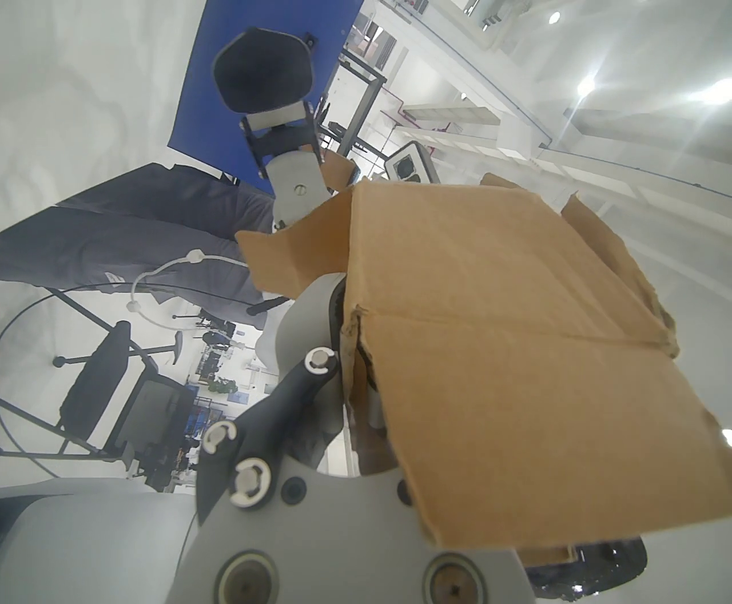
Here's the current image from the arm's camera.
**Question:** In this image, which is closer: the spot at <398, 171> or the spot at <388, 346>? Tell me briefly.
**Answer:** It looks like the spot at <388, 346> is nearer.

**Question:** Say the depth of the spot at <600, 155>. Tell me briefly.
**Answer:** It's 439 cm away.

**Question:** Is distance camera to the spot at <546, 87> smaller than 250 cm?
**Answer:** No.

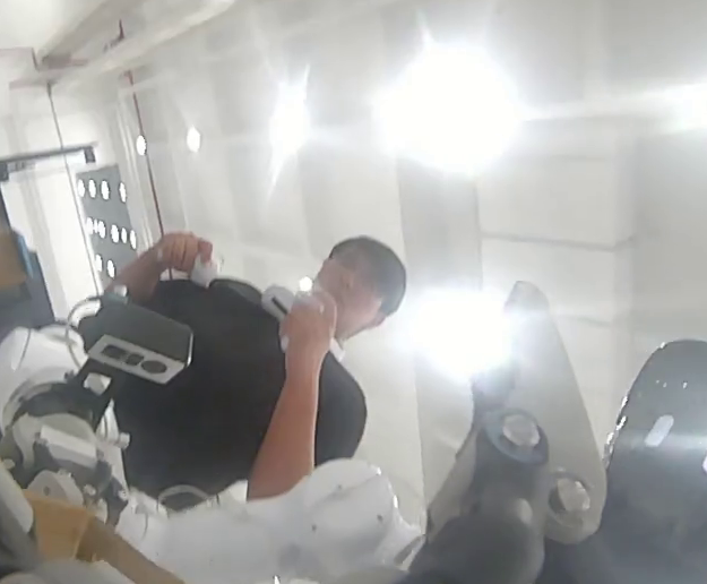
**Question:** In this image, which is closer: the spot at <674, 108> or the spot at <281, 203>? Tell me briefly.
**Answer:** It looks like the spot at <674, 108> is nearer.

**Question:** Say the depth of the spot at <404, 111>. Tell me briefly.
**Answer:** It's 540 cm away.

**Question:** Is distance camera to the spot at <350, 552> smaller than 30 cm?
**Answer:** No.

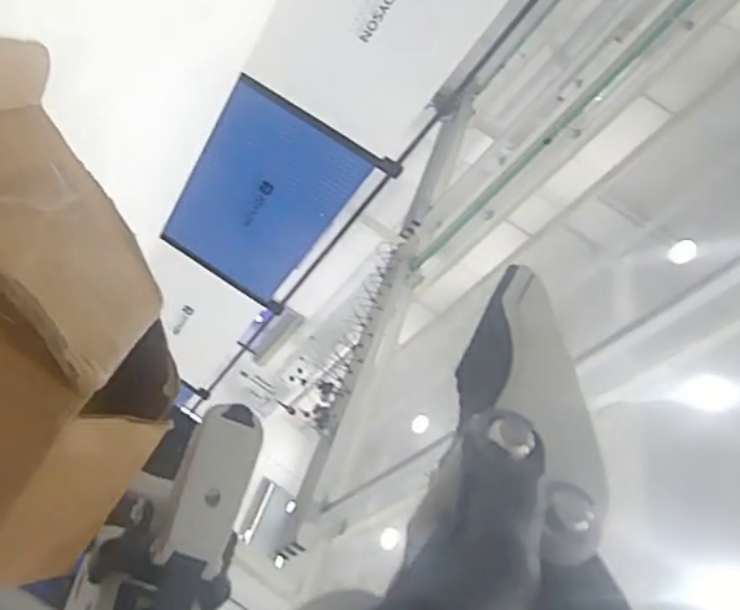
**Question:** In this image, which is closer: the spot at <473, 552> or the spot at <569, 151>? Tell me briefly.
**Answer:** It looks like the spot at <473, 552> is nearer.

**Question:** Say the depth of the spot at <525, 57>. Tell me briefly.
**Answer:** It's 575 cm away.

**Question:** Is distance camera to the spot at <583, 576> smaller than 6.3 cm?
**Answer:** No.

